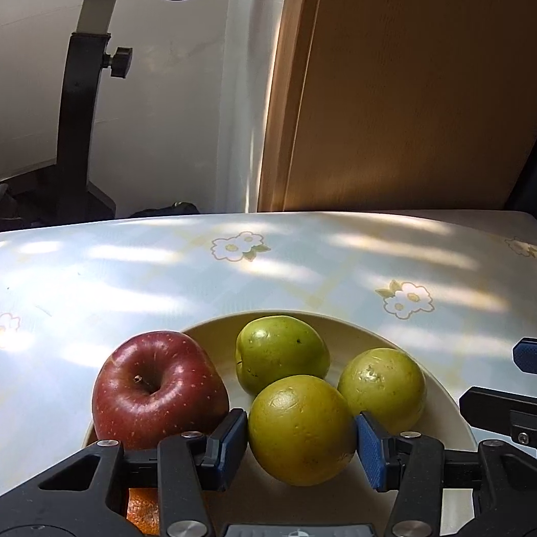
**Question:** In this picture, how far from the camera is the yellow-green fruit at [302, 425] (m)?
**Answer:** 0.133 m

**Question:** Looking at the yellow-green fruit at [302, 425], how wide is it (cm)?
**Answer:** 4.1 cm

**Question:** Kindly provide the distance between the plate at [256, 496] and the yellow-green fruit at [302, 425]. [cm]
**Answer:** 6.6 cm

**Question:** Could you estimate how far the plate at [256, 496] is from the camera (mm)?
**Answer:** 172 mm

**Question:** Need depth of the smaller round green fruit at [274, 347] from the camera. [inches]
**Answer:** 7.2 in

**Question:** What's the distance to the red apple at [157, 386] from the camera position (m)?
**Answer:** 0.146 m

